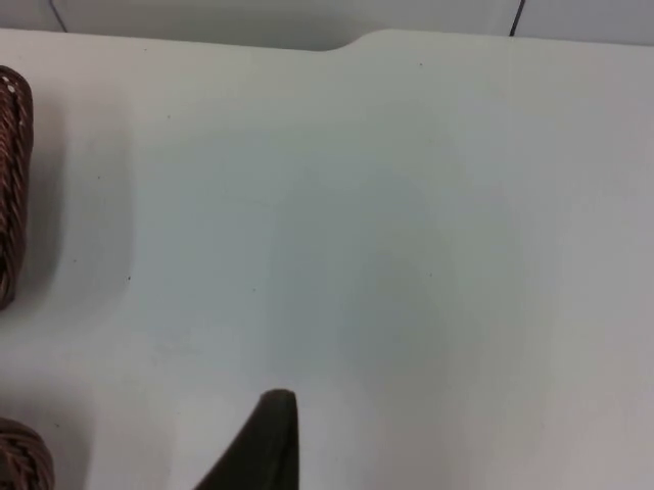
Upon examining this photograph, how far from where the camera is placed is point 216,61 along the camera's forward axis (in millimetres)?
514

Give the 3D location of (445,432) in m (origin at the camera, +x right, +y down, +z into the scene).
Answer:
(0.075, 0.108, 0.396)

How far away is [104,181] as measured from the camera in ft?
1.547

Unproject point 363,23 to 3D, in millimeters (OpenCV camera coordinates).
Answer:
(32, -202, 528)

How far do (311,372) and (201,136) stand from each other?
20.6 centimetres

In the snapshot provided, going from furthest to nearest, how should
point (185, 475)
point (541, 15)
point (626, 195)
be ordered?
point (541, 15) > point (626, 195) > point (185, 475)

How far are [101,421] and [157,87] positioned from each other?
264 mm

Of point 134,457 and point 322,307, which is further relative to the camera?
point 322,307

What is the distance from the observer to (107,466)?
1.284 ft

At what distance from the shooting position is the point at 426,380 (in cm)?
40.9

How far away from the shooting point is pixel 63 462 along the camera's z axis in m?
0.392

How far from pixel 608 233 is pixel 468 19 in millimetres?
206

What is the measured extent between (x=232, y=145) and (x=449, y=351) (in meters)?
0.226

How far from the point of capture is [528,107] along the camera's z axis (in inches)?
19.38

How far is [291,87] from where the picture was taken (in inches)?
19.82

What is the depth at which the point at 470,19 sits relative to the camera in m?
0.510

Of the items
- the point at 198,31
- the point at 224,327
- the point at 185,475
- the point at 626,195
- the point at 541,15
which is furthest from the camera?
the point at 198,31

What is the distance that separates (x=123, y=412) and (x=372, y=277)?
0.617 ft

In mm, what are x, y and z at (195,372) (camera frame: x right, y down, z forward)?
(-86, 73, 413)

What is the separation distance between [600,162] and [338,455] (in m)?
0.290

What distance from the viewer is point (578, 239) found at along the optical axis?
44.7 cm

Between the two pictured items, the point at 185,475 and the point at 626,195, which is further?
the point at 626,195

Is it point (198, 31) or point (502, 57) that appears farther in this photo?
point (198, 31)
